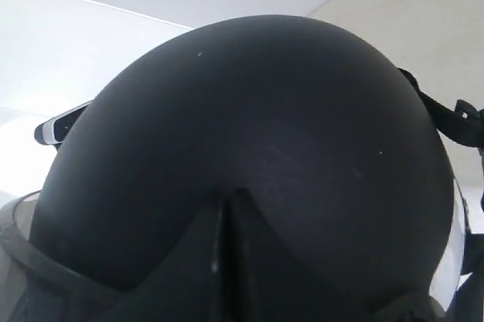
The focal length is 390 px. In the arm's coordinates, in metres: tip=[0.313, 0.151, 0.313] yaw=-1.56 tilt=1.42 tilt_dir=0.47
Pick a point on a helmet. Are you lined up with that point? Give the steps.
Helmet: pixel (257, 174)
Spot straight below the gripper: right of the image
Gap right in the image ≈ 0.022 m (measured in the arm's xy plane; from this camera angle, the point appears left of the landing spot)
Gap up in the image ≈ 0.003 m
Image right, in the arm's axes = (cos(yaw), sin(yaw)) = (cos(-1.56), sin(-1.56)) = (0.011, -1.000)
Image up, in the arm's axes = (-sin(yaw), cos(yaw)) = (1.000, 0.011)
Move = gap right × image right + gap up × image up = 0.022 × (0.011, -1.000) + 0.003 × (1.000, 0.011) = (0.003, -0.022) m
New position = tip + move = (0.313, 0.151) + (0.003, -0.022) = (0.316, 0.129) m
Length of the move = √(0.003² + (-0.022)²) = 0.022 m
Lined up (within 0.02 m)? 0.022 ≥ 0.02, so no
